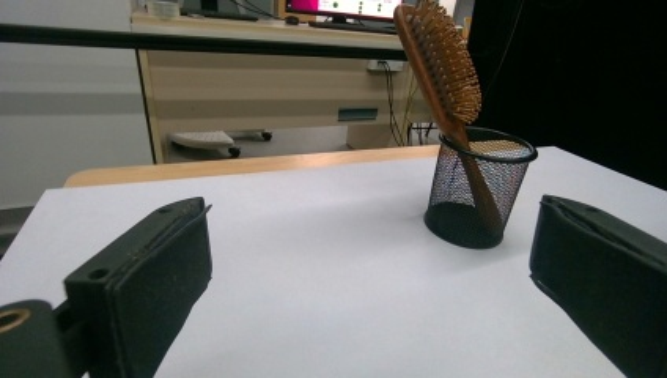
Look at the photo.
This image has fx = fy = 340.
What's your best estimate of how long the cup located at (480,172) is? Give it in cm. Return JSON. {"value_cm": 12.6}
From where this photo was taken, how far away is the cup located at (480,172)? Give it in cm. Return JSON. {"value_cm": 30.1}
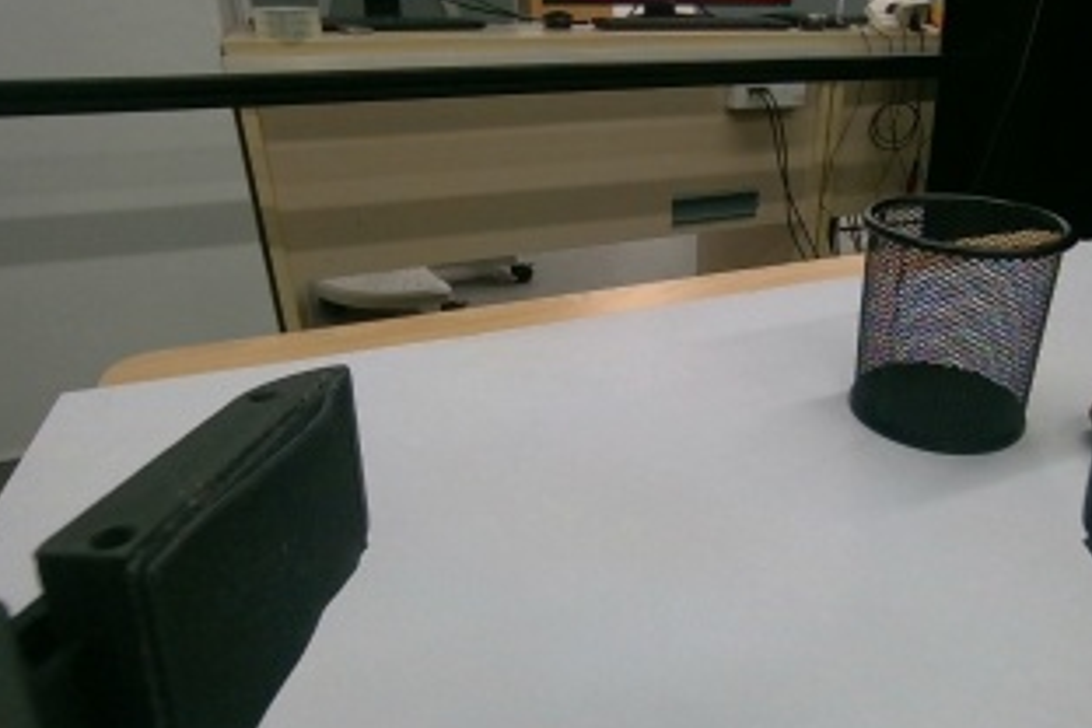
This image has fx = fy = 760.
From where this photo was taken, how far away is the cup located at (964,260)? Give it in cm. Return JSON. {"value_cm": 30.5}
